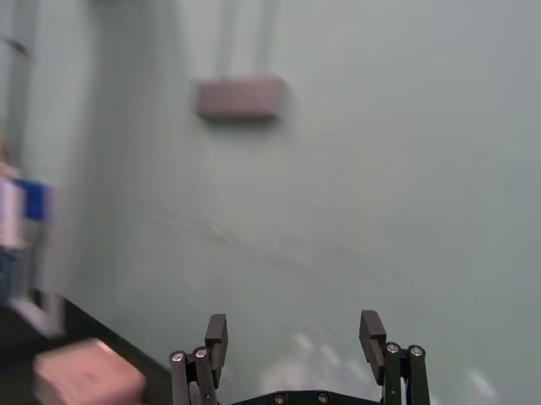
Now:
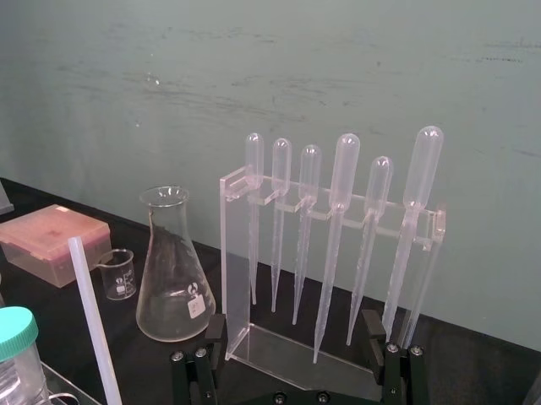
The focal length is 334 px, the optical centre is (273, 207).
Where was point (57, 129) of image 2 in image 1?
[122, 252]
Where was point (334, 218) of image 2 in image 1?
out of view
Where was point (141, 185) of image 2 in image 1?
[180, 320]
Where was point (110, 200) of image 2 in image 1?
[146, 328]
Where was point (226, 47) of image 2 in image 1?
[285, 214]
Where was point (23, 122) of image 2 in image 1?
[97, 241]
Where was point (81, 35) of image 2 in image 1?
[168, 184]
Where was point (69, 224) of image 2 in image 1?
[106, 368]
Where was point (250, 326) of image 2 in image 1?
out of view
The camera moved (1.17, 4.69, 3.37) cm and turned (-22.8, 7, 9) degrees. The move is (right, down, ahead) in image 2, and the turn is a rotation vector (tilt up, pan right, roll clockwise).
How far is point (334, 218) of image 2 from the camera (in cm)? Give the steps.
In image 1: out of view, so can't triangulate
Depth by eye ≈ 23.0 cm
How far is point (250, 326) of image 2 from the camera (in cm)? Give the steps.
In image 1: out of view, so can't triangulate
Depth by eye ≈ 35.8 cm
